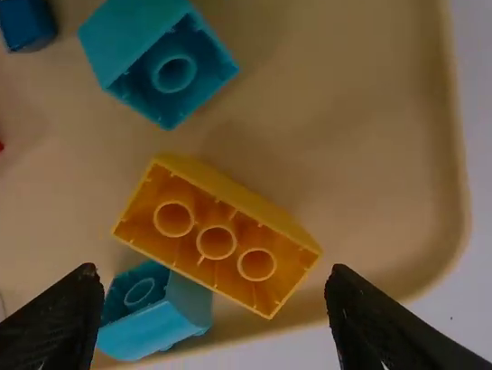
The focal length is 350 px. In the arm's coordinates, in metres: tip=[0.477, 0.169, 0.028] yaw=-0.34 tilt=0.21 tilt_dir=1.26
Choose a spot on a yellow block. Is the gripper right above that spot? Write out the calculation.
Yellow block: at (218, 235)
Spot straight below the gripper: (212, 249)
Offset right in the picture ≈ 0.002 m
Offset up in the picture ≈ 0.002 m
Picture right, in the arm's axes = (cos(yaw), sin(yaw)) = (cos(-0.34), sin(-0.34)) = (0.943, -0.333)
Picture up, in the arm's axes = (-sin(yaw), cos(yaw)) = (0.333, 0.943)
Move = offset right × picture right + offset up × picture up = 0.002 × (0.943, -0.333) + 0.002 × (0.333, 0.943) = (0.003, 0.001) m
Goal = tip + move = (0.477, 0.169) + (0.003, 0.001) = (0.480, 0.170) m
Length of the move = √(0.003² + 0.001²) = 0.003 m
Lined up (within 0.02 m)? 0.003 < 0.02, so yes
